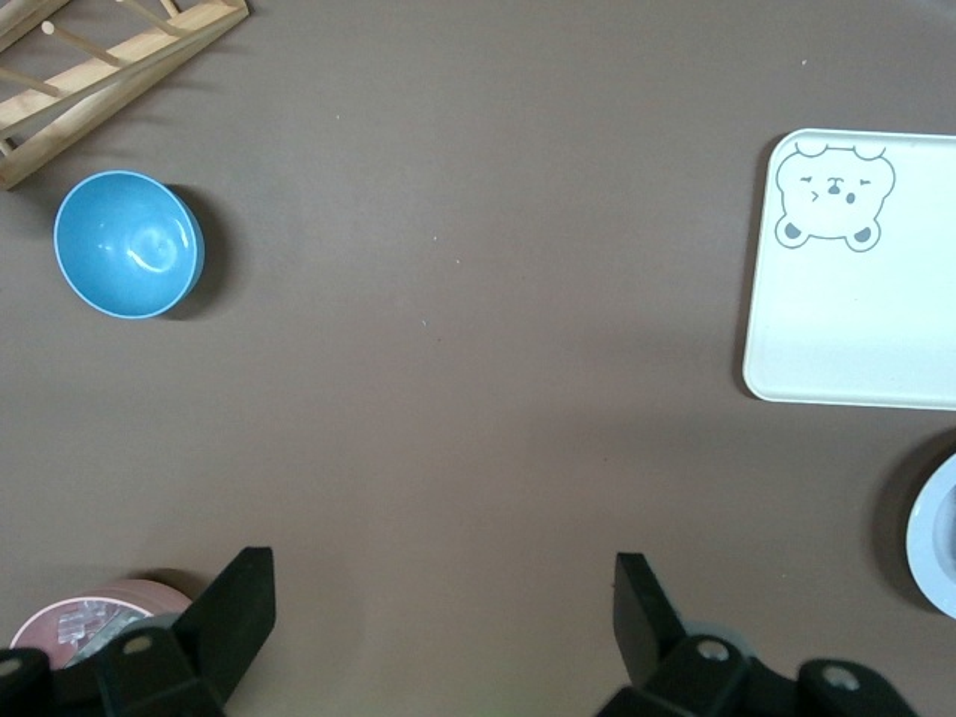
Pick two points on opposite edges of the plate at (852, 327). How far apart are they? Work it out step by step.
Physical size ≈ 26.9 cm
Edge pixels: (848, 403), (861, 131)
Size in the image = √((861 − 848)² + (403 − 131)²) = 272 px
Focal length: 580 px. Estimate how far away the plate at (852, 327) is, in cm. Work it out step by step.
Distance from the camera = focal length × physical size / size in the image = 580 × 26.9 / 272 = 57.4 cm
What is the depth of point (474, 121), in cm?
55.9
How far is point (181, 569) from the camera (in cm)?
63.9
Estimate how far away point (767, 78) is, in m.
0.55
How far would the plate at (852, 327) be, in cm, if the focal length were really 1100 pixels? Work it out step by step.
Distance from the camera = focal length × physical size / size in the image = 1100 × 26.9 / 272 = 108.8 cm
